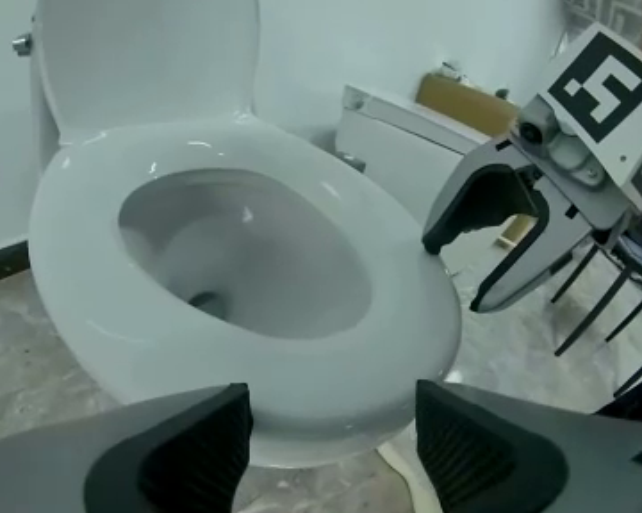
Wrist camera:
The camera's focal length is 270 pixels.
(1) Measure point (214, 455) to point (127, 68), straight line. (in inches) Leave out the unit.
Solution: 18.7
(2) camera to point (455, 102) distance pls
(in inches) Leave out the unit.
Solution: 45.4
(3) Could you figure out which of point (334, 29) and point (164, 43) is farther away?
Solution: point (334, 29)
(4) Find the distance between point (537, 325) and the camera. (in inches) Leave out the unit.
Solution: 32.4
